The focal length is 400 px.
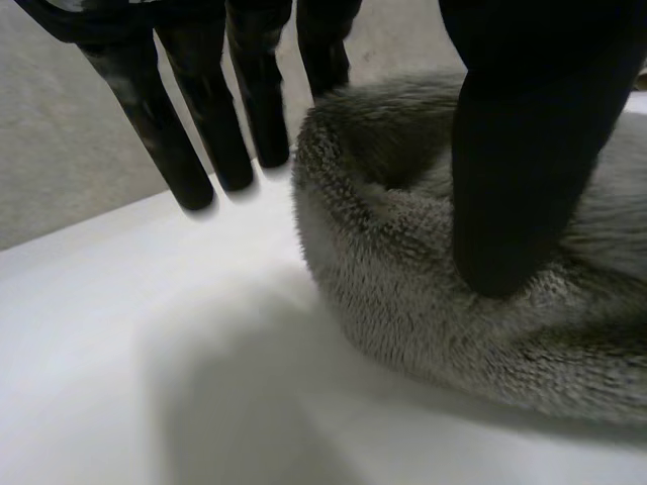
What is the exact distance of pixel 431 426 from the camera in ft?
0.525

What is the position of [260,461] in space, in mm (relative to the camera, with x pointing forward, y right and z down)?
(155, -25, 85)

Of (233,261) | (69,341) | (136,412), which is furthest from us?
(233,261)

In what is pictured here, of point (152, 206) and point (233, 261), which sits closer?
point (233, 261)

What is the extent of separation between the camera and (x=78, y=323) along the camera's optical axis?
0.261 m

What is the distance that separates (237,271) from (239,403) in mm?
116

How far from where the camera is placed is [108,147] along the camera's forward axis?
551mm

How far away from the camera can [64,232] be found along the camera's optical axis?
1.701ft

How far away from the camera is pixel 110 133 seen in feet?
1.801

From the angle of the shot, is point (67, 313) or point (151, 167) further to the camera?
point (151, 167)

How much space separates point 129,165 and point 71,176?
0.076 m

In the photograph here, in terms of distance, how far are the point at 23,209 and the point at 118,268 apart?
0.968 ft

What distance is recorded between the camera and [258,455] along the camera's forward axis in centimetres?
15.7

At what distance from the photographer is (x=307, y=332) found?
0.701 ft

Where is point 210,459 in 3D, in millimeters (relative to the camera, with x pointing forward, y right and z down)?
(158, -46, 85)

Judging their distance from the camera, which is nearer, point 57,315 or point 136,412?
point 136,412

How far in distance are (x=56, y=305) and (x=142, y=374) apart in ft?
0.478

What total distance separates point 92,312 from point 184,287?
0.215 feet

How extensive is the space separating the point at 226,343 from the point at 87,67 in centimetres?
49.1

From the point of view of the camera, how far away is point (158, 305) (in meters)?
0.258

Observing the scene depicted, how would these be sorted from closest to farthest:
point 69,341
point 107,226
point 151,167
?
1. point 69,341
2. point 107,226
3. point 151,167

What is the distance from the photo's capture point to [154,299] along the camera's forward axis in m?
0.266

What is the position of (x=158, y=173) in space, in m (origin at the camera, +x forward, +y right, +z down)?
(0.595, -0.250, -0.110)
